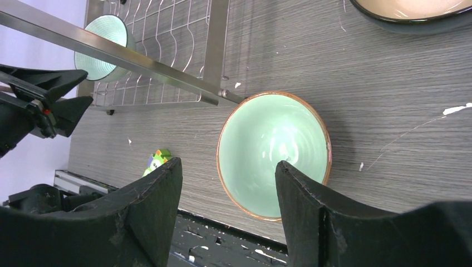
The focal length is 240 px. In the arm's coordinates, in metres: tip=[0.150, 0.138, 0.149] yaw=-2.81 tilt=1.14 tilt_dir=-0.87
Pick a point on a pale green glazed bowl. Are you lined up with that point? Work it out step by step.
Pale green glazed bowl: at (274, 132)
Spot straight below the gripper: (311, 166)
Gap right in the picture ≈ -0.029 m
Gap up in the picture ≈ 0.038 m
Picture right, in the arm's axes = (cos(yaw), sin(yaw)) = (cos(-2.81), sin(-2.81)) = (-0.946, -0.326)
Picture up, in the arm's axes = (-sin(yaw), cos(yaw)) = (0.326, -0.946)
Move = gap right × picture right + gap up × picture up = -0.029 × (-0.946, -0.326) + 0.038 × (0.326, -0.946) = (0.040, -0.026) m
Goal = tip + move = (0.150, 0.138) + (0.040, -0.026) = (0.190, 0.112) m
Length of the move = √(0.040² + (-0.026)²) = 0.048 m
Lined up (within 0.02 m)? 0.048 ≥ 0.02, so no
